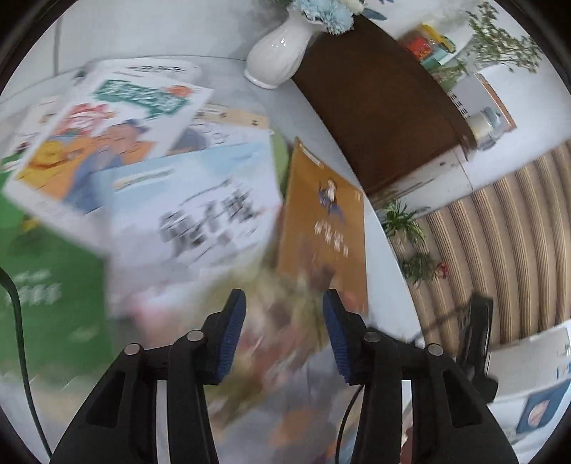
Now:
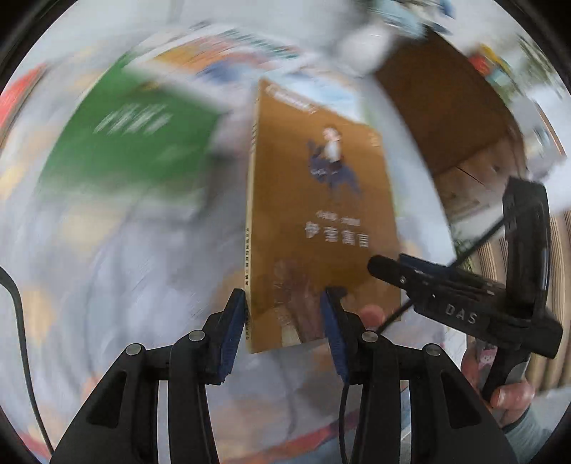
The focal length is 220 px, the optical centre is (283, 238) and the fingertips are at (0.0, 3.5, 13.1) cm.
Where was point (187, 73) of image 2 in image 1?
[54, 200]
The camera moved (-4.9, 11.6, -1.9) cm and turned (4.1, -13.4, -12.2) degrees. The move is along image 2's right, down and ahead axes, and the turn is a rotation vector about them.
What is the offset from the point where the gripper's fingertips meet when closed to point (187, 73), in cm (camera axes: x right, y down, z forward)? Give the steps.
In image 1: (54, 200)
Lens distortion: too large to triangulate
Depth by eye ≈ 16.8 cm
Right of the camera ≈ -10.3 cm
Down from the camera ≈ -17.6 cm
Offset = (right, down, depth) - fingertips = (-10.3, -17.6, 16.8) - (0.0, 3.5, 13.1) = (-10.3, -21.1, 3.7) cm
Between the fingers? no
